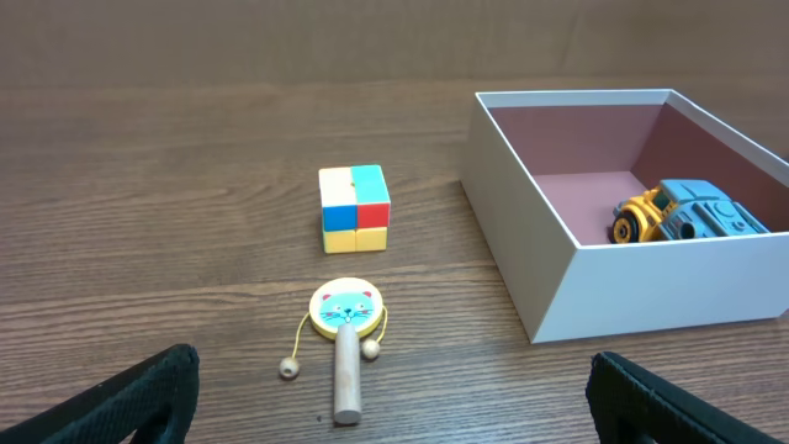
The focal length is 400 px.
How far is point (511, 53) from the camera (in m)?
0.587
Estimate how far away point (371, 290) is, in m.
0.281
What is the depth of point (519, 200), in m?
0.266
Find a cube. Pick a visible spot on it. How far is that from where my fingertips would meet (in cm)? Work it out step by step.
Where the fingertips would meet: pixel (391, 365), depth ≈ 9.5 cm
Cube: pixel (354, 193), depth ≈ 29.8 cm
Ahead = object depth − fingertip depth = 29.8 − 9.5 = 20.3 cm
Right of the fingertips ≈ -2.9 cm
Down from the fingertips ≈ -5.7 cm
Total distance = √(ahead² + right² + down²) = √(20.3² + (-2.9)² + (-5.7)²) = 21.3 cm
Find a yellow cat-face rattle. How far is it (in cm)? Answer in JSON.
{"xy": [347, 313], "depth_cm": 26.6}
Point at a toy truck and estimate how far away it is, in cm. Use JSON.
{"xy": [683, 210], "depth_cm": 27.7}
